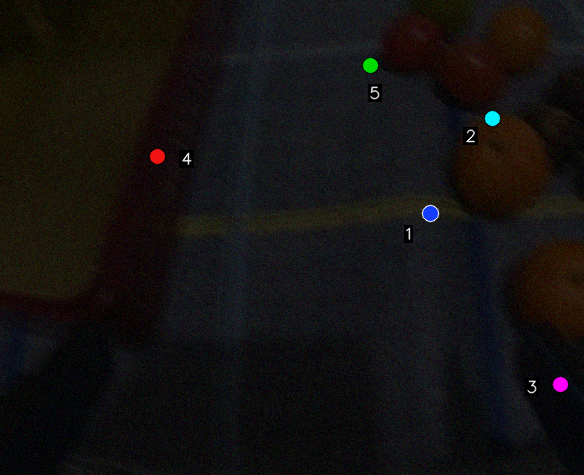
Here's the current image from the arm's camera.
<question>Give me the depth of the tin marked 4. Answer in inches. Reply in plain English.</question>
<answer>The range from the camera to the tin marked 4 is 7.0 inches.</answer>
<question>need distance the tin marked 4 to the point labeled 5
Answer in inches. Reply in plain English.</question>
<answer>A string stretched from the tin marked 4 to the point labeled 5 would measure 5.1 inches.</answer>
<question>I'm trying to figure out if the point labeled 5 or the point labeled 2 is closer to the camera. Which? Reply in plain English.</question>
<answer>For the point labeled 5 versus the point labeled 2, closer to the camera is the point labeled 2.</answer>
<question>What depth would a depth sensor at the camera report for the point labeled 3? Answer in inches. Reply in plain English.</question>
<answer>The z-distance from the camera to the point labeled 3 is 3.2 inches.</answer>
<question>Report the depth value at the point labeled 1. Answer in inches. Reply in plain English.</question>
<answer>The point labeled 1 sits 7.6 inches from the camera.</answer>
